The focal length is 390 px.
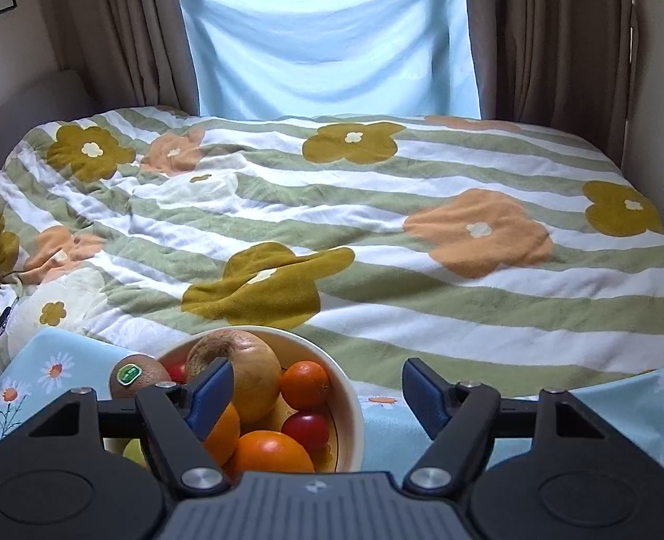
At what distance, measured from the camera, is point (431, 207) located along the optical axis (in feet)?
2.533

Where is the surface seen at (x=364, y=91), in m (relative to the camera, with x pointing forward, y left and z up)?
(1.346, -0.126, 0.666)

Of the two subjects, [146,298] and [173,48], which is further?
[173,48]

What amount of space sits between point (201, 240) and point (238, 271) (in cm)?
14.8

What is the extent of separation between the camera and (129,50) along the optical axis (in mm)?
1202

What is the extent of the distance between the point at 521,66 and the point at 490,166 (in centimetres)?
50.1

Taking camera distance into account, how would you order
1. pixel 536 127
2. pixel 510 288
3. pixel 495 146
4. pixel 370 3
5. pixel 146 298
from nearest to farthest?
pixel 510 288 < pixel 146 298 < pixel 495 146 < pixel 536 127 < pixel 370 3

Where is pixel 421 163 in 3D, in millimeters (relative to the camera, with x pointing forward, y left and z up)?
(887, -215, 254)

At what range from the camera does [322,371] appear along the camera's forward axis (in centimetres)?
27.0

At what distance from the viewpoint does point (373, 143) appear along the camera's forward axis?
0.966 meters

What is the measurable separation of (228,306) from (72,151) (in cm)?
89.0

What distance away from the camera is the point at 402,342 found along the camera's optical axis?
0.542 m

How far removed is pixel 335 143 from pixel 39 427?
100.9 cm

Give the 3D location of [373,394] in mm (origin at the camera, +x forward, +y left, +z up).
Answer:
(485, -55, -161)

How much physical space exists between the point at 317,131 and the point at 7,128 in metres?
1.134

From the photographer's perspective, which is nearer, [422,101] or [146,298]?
[146,298]

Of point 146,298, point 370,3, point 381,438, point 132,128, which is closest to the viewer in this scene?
point 381,438

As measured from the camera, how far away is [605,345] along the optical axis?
0.452 metres

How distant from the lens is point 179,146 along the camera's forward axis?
45.33 inches

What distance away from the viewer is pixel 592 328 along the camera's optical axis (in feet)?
1.591

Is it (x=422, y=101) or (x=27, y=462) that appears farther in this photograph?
(x=422, y=101)

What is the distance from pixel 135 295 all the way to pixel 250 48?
1.118 metres

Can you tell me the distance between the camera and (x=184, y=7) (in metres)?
1.213
